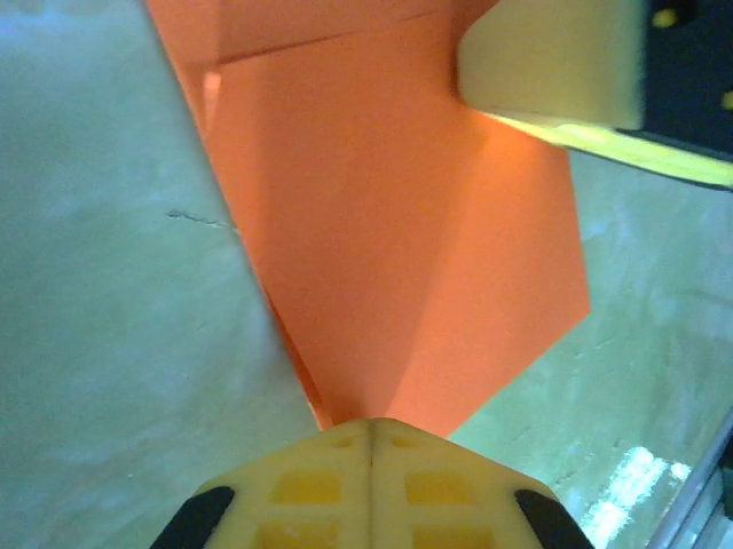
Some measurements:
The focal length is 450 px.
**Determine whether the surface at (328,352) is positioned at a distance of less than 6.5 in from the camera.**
Yes

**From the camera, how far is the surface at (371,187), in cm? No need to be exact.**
From where the picture was taken, the surface at (371,187) is about 9 cm away.

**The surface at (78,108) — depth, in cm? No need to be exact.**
The distance from the camera to the surface at (78,108) is 6 cm.

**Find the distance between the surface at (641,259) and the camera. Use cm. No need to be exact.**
The camera sees the surface at (641,259) at a depth of 17 cm.

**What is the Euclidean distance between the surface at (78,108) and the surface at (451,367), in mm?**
The 3D distance between the surface at (78,108) and the surface at (451,367) comes to 94 mm.

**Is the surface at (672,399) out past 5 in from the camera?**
Yes

